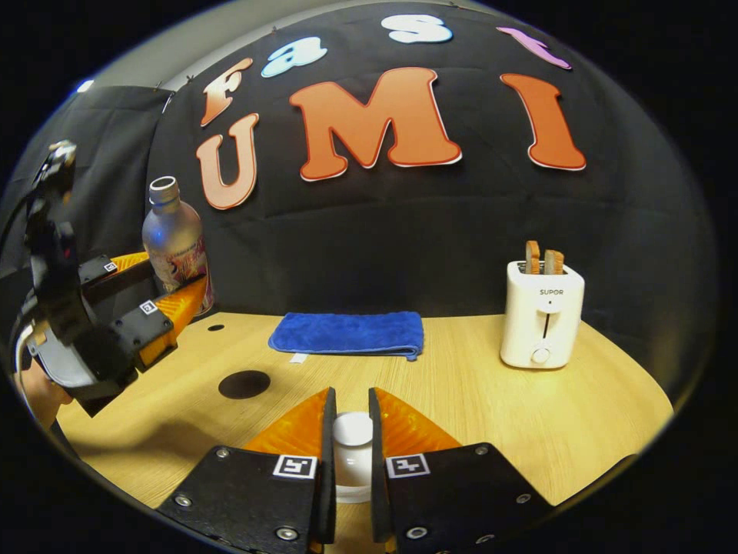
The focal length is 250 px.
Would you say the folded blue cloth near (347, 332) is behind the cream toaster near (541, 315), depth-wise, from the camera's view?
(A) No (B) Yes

(B)

